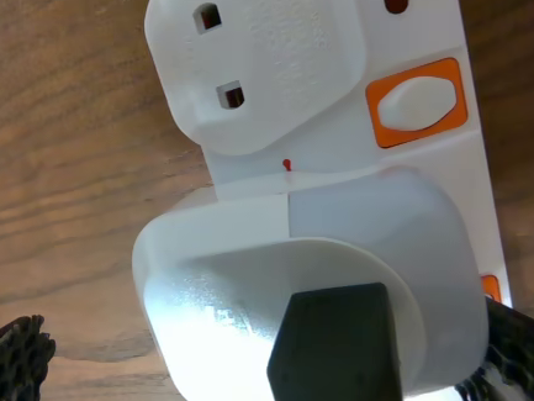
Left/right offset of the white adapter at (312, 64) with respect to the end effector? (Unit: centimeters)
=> 1.9 centimetres to the right
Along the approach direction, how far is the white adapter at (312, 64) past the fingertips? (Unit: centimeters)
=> approximately 2.1 centimetres
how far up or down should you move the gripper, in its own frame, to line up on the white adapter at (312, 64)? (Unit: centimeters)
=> 6.0 centimetres up
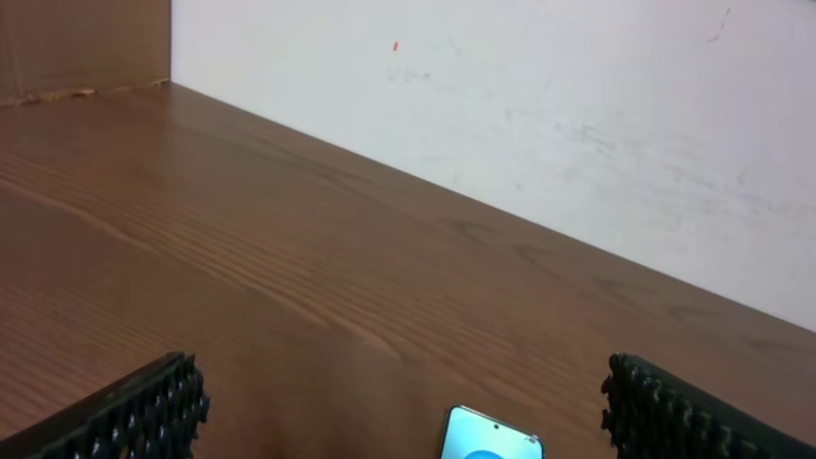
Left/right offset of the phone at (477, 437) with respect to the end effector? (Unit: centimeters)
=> 4.4 centimetres to the right
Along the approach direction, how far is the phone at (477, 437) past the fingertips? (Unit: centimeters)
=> approximately 11.4 centimetres
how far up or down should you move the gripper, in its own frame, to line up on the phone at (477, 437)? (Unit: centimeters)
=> 17.1 centimetres down
